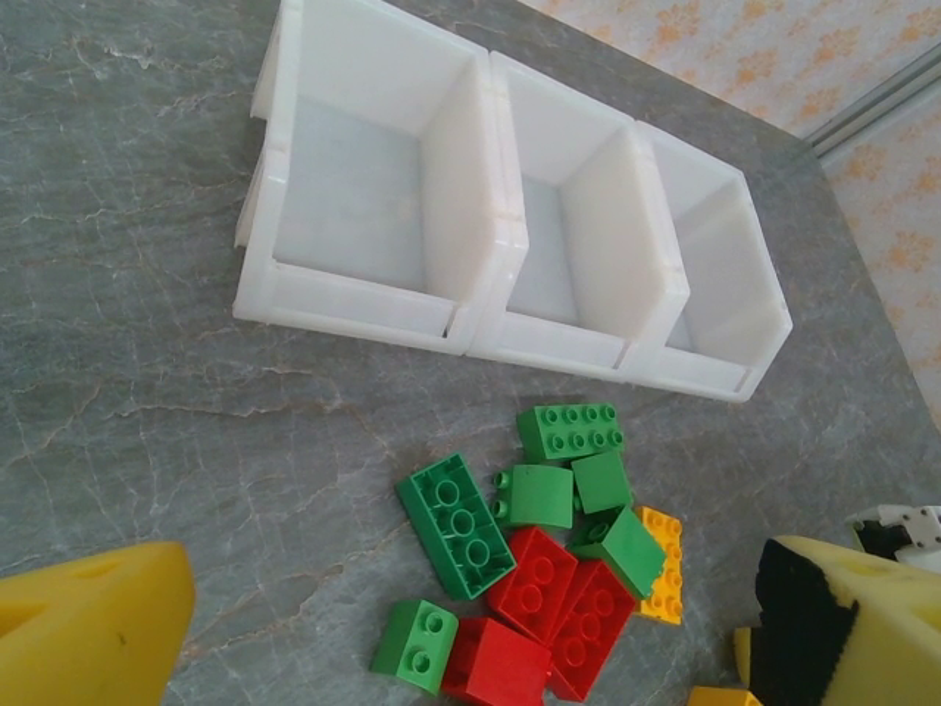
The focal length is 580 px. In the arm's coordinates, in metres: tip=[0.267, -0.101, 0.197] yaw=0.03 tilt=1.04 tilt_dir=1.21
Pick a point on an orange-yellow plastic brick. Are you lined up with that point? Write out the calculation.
Orange-yellow plastic brick: at (665, 603)
Spot straight below the gripper: (231, 617)
Gap right in the image ≈ 0.241 m
Gap up in the image ≈ 0.011 m
Image right, in the arm's axes = (cos(yaw), sin(yaw)) = (cos(0.03), sin(0.03)) = (1.000, 0.030)
Image up, in the arm's axes = (-sin(yaw), cos(yaw)) = (-0.030, 1.000)
Move = gap right * image right + gap up * image up = 0.241 * (1.000, 0.030) + 0.011 * (-0.030, 1.000) = (0.241, 0.018) m
New position = tip + move = (0.267, -0.101) + (0.241, 0.018) = (0.508, -0.083) m
Distance to move = sqrt(0.241^2 + 0.018^2) = 0.242 m
Lined up (within 0.02 m)? 0.242 >= 0.02, so no
